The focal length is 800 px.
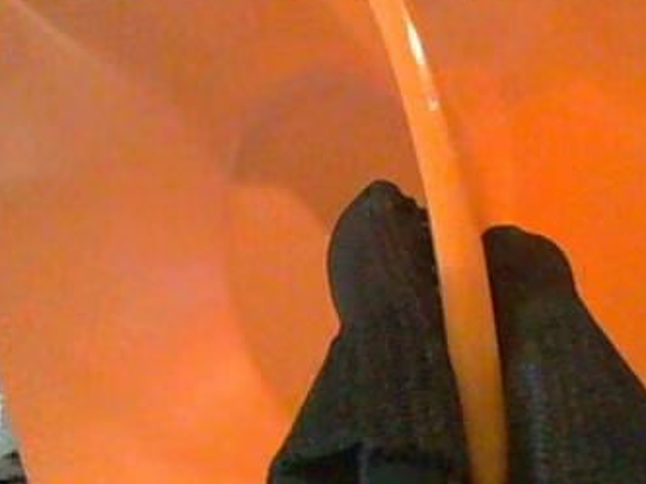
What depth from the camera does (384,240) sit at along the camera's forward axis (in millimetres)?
79

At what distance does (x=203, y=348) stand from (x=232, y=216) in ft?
0.12

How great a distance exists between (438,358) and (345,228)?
23 mm

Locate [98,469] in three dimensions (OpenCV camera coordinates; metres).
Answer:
(-0.059, 0.060, 0.212)

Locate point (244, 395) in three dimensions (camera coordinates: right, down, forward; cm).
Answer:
(-2.0, 4.0, 20.4)

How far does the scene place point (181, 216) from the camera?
21.5 cm

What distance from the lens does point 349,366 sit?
0.216 ft

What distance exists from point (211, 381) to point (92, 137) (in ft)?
0.25

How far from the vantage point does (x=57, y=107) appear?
21.9 centimetres

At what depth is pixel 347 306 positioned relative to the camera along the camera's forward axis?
0.07m

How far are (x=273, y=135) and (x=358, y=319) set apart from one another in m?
0.12

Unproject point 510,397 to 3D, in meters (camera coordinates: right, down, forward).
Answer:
(0.016, 0.013, 0.065)

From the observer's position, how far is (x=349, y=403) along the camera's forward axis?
6.3 centimetres

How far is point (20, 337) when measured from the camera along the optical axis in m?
0.22

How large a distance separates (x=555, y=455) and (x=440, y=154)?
0.03 meters

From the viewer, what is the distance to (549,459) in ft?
0.19

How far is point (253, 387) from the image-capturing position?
202 millimetres
